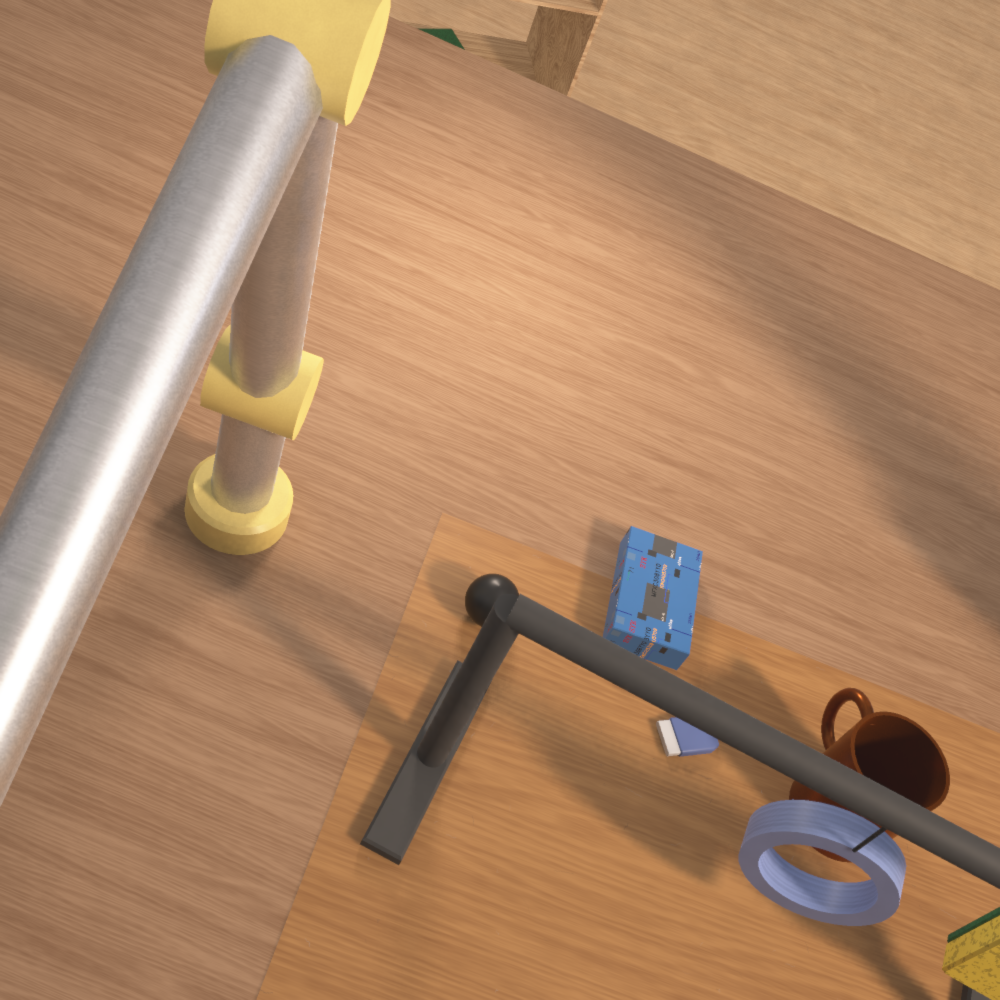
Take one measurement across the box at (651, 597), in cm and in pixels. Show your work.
Real span ≈ 7.0 cm
Edges: (611, 590), (695, 605)
Apparent span = √((695 - 611)² + (605 - 590)²) = 85 px
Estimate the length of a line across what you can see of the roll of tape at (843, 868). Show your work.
Real span ≈ 10.0 cm
Edges: (743, 839), (902, 885)
Apparent span = √((902 - 743)² + (885 - 839)²) = 166 px
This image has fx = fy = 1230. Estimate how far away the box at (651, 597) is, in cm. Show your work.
Depth = focal length × real span / apparent span = 1230 × 7.0 / 85 = 101.3 cm
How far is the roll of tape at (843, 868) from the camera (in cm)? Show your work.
Depth = focal length × real span / apparent span = 1230 × 10.0 / 166 = 74.1 cm
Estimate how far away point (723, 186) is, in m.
1.406
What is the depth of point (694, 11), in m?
3.103
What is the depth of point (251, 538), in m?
0.918
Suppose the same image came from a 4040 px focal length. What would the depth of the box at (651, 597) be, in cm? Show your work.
Depth = focal length × real span / apparent span = 4040 × 7.0 / 85 = 332.7 cm
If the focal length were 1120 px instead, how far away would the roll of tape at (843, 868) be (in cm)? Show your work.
Depth = focal length × real span / apparent span = 1120 × 10.0 / 166 = 67.5 cm
